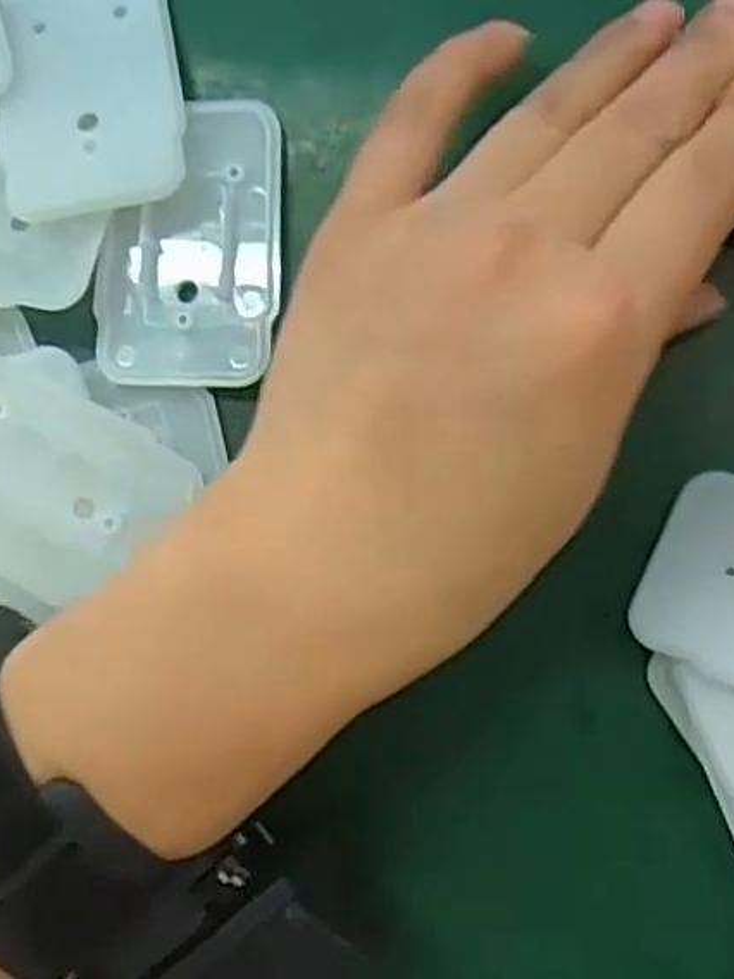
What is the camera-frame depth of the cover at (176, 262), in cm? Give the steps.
Edge pixels: (190, 101), (185, 386)
True span parallel to the image plane: about 6.9 cm
Span in the image = sqrt((190 - 185)^2 + (386 - 101)^2) = 285 px
Focal length: about 1080 px
Distance = focal length * true span / span in the image = 1080 * 6.9 / 285 = 26.1 cm
